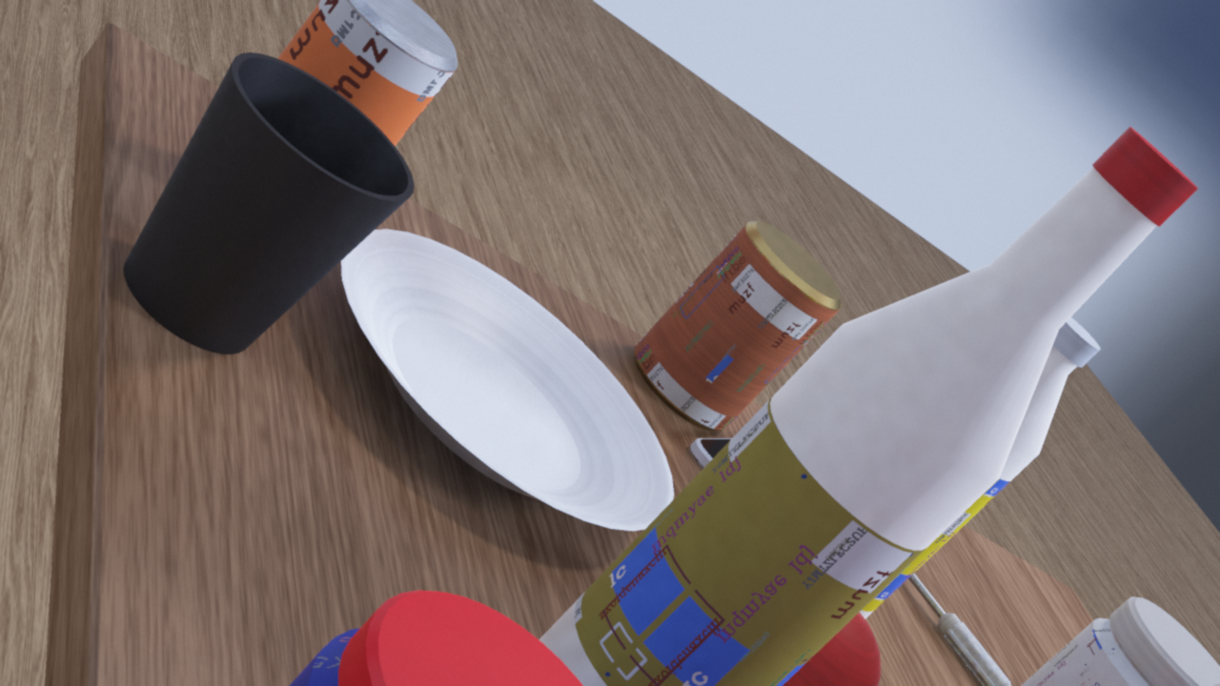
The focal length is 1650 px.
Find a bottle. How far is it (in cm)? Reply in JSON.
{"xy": [858, 456], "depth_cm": 55.0}
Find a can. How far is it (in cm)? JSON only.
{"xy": [737, 327], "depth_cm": 94.6}
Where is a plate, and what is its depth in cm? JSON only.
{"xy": [505, 381], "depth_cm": 82.9}
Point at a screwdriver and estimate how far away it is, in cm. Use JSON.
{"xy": [964, 642], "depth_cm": 98.3}
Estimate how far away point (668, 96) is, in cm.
512.6
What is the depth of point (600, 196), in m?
3.80
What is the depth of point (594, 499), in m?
0.78
